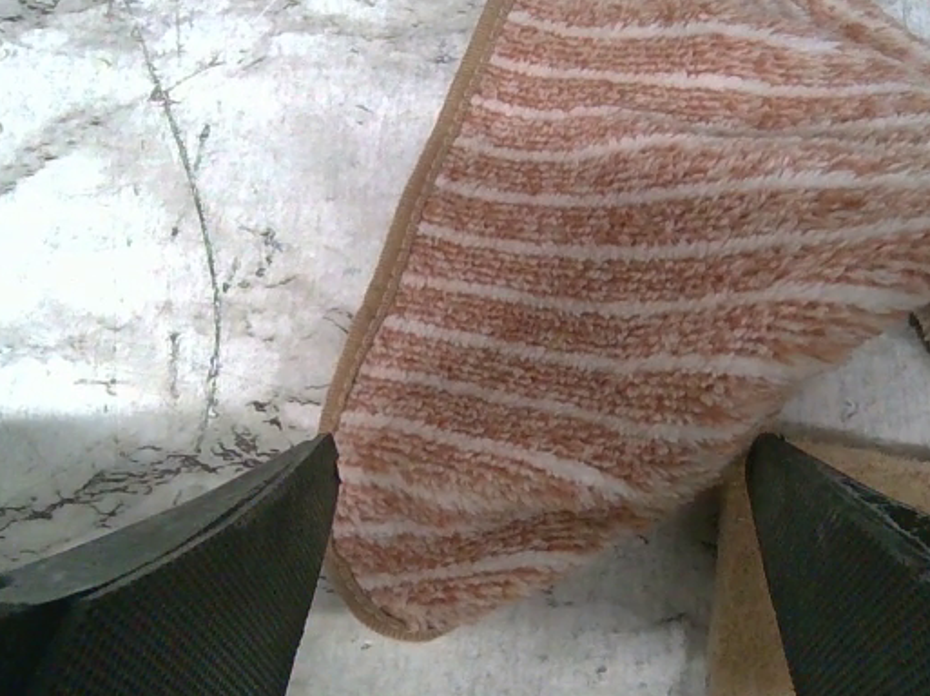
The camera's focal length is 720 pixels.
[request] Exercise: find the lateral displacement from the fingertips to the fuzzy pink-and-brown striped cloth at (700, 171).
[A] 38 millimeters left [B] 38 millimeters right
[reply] B
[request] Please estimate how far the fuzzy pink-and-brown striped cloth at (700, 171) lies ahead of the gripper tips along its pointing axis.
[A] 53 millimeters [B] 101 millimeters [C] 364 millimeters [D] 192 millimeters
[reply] A
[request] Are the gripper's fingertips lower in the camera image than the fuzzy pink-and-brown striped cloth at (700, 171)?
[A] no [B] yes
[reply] B
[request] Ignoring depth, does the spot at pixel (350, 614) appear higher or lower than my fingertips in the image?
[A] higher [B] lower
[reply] B
